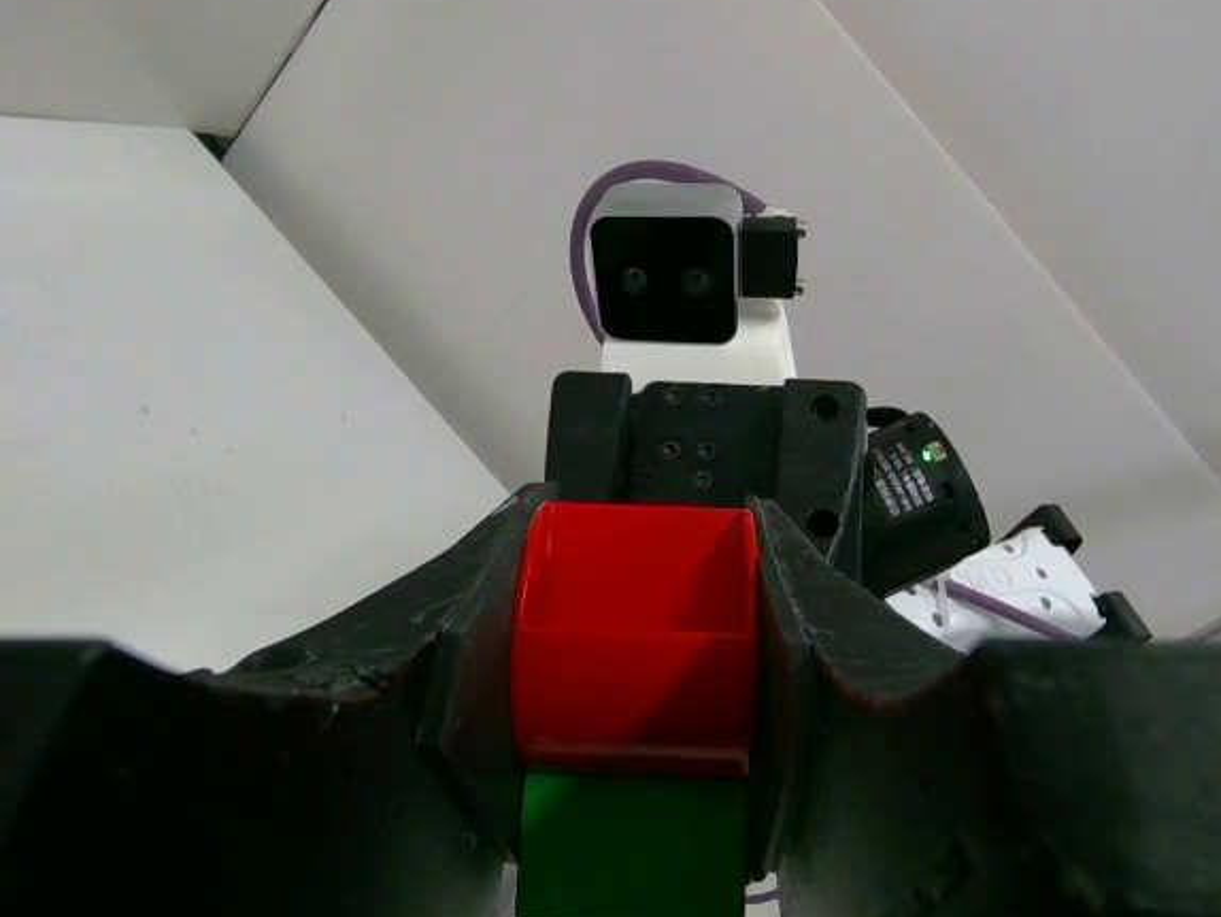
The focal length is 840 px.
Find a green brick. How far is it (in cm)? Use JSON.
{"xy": [617, 847], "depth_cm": 10.9}
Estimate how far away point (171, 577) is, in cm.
55.3
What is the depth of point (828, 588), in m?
0.098
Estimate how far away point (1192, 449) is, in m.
0.744
